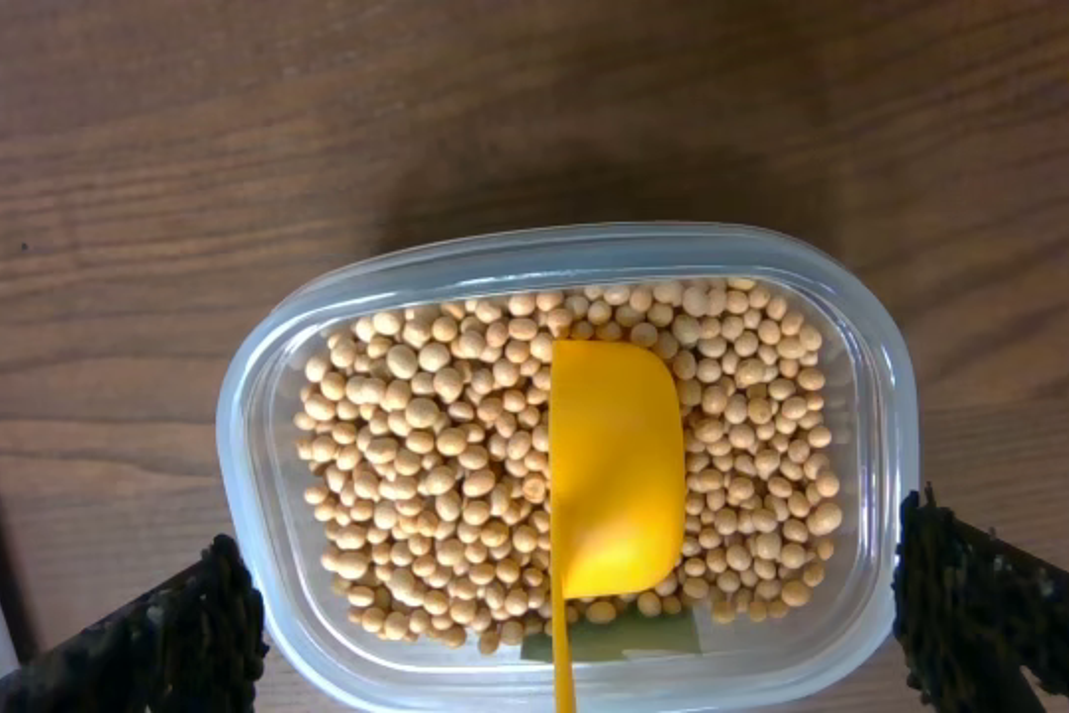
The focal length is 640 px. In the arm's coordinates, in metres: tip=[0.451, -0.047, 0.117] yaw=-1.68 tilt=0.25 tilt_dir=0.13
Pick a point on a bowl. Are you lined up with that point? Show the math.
Bowl: pixel (769, 662)
Spot straight below the gripper: (568, 461)
Offset right in the image ≈ 0.051 m
Offset up in the image ≈ -0.056 m
Image right, in the arm's axes = (cos(yaw), sin(yaw)) = (cos(-1.68), sin(-1.68)) = (-0.109, -0.994)
Image up, in the arm's axes = (-sin(yaw), cos(yaw)) = (0.994, -0.109)
Move = offset right * image right + offset up * image up = 0.051 * (-0.109, -0.994) + (-0.056) * (0.994, -0.109) = (-0.061, -0.045) m
Target = tip + move = (0.451, -0.047) + (-0.061, -0.045) = (0.390, -0.092) m
Length of the move = sqrt((-0.061)^2 + (-0.045)^2) = 0.076 m
Lined up (within 0.02 m)? 0.076 >= 0.02, so no
